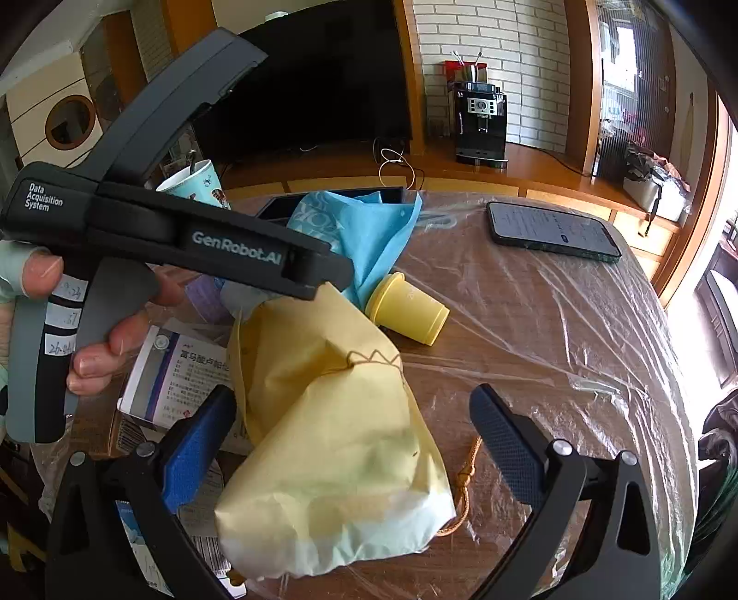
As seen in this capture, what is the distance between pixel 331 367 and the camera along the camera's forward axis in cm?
8.6

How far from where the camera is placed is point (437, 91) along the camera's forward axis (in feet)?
3.627

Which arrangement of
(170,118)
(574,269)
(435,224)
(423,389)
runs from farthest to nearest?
(435,224), (574,269), (423,389), (170,118)

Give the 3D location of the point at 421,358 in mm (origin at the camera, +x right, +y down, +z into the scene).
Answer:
(38, 28, 160)

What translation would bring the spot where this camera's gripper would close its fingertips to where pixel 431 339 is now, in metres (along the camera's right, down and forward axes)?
(0.041, -0.020, 0.023)

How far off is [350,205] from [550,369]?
0.151 metres

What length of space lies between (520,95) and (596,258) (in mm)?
1470

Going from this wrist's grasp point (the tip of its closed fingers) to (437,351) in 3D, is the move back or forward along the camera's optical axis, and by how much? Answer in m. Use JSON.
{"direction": "forward", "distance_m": 0.032}

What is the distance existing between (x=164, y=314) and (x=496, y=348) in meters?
0.277

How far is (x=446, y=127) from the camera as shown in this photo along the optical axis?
1.244 m

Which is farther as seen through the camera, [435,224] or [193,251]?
[435,224]

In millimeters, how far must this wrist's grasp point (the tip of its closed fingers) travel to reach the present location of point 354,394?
50

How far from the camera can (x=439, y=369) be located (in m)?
0.153

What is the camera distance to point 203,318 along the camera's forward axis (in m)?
0.205

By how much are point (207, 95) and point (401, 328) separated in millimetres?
148

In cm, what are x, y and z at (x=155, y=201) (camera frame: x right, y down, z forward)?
(-5.6, -3.1, 6.1)

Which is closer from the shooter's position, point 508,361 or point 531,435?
point 531,435

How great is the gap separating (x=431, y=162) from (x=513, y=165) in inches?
14.66

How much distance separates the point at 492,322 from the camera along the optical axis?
168mm

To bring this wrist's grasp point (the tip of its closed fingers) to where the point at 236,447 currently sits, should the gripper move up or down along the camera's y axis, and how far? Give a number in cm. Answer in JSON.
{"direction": "down", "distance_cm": 3.2}

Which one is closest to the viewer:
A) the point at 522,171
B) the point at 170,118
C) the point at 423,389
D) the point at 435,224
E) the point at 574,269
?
the point at 170,118

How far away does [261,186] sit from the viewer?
4.010 feet

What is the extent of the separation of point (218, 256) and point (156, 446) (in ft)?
0.200

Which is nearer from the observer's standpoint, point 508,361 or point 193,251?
point 193,251

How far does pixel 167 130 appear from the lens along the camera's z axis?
6.6cm

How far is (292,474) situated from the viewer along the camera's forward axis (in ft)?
0.223

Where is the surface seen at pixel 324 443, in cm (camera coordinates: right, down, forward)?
(-0.9, 3.7, 7.4)
